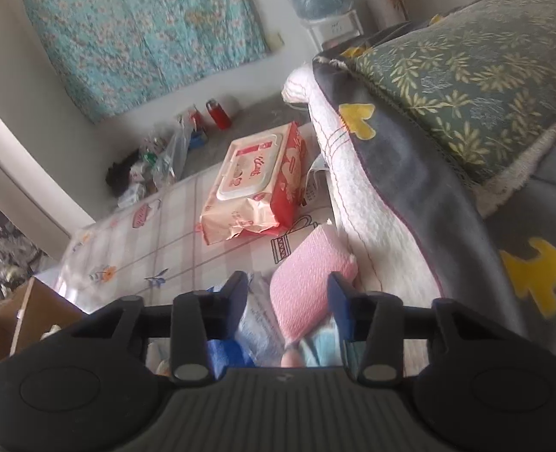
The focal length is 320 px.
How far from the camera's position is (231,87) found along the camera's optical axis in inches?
68.91

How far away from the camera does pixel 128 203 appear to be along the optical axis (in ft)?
5.72

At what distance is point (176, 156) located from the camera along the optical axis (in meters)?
1.71

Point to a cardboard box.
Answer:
(19, 319)

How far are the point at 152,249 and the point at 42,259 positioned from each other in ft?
6.58

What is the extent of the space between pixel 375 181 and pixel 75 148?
1922mm

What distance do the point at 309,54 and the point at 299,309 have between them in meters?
1.72

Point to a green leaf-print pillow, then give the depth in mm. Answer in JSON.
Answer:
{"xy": [483, 70], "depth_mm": 259}

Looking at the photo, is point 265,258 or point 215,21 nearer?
point 265,258

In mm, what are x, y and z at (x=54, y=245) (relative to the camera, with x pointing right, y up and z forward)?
(-1349, -140, 1595)

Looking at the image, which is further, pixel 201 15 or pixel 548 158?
pixel 201 15

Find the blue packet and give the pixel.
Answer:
[230,347]

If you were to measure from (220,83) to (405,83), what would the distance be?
1624 mm

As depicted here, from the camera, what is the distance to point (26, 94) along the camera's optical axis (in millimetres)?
1279

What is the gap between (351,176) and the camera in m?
0.30

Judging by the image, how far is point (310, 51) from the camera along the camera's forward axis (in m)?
1.59

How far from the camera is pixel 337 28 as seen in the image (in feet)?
4.25

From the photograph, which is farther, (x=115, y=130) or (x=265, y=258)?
(x=115, y=130)

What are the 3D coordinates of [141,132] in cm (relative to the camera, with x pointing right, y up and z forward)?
(-89.1, 59.4, 188.3)

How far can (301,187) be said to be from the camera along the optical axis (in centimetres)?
42.2
